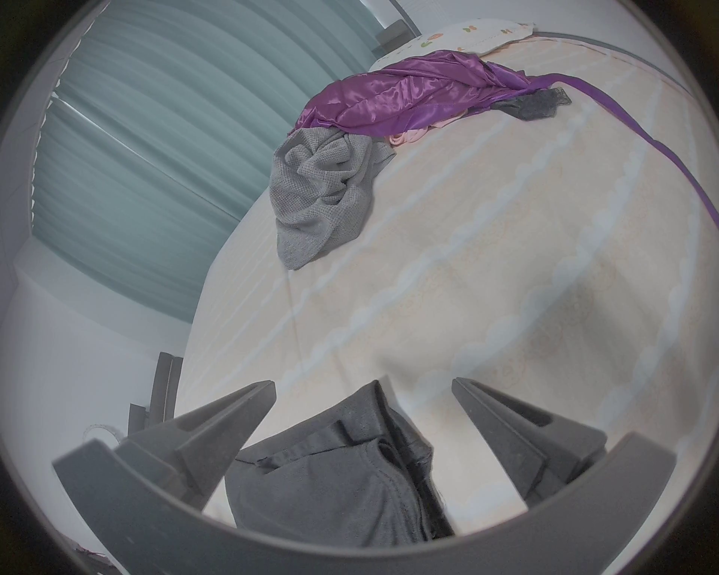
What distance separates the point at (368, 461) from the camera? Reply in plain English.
Relative to the camera, the point at (368, 461) sits at a depth of 0.10 meters.
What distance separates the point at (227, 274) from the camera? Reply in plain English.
Relative to the camera, the point at (227, 274) sits at a depth of 0.62 meters.
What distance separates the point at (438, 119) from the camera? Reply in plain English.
Relative to the camera, the point at (438, 119) sits at a depth of 0.21 meters.
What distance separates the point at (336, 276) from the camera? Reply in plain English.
Relative to the camera, the point at (336, 276) sits at a depth of 0.21 meters.
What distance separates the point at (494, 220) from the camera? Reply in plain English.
Relative to the camera, the point at (494, 220) sits at a depth of 0.13 meters.
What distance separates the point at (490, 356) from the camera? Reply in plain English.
Relative to the camera, the point at (490, 356) sits at a depth of 0.10 meters.
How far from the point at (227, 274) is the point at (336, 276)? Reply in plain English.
The straight-line distance between the point at (336, 276) and the point at (227, 274) is 0.62 meters.
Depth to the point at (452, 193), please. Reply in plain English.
The distance between the lens and the point at (452, 193) is 0.16 meters.
